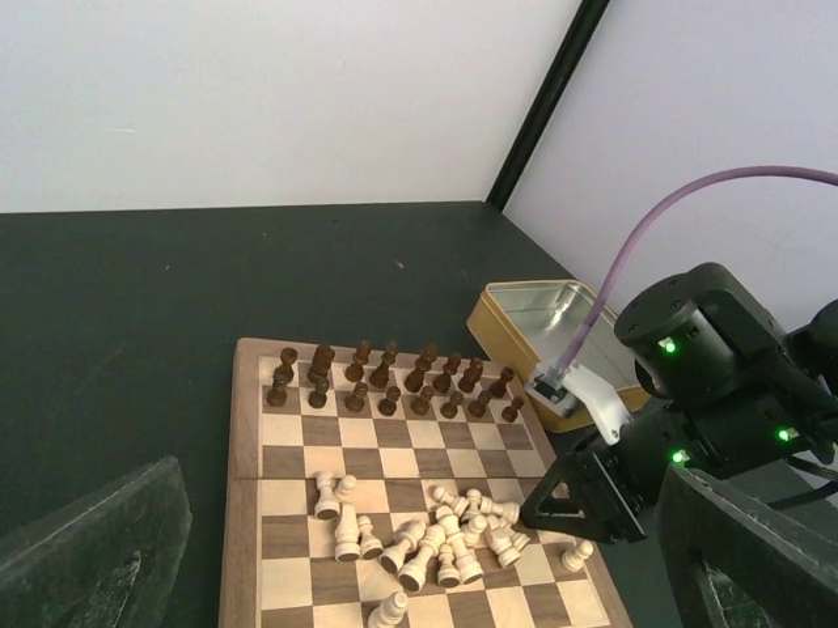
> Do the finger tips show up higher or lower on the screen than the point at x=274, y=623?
higher
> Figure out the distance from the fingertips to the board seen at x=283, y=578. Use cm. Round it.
27cm
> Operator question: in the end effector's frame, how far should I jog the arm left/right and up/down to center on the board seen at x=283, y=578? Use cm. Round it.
left by 9cm, then down by 21cm
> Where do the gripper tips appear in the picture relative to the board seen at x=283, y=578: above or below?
above
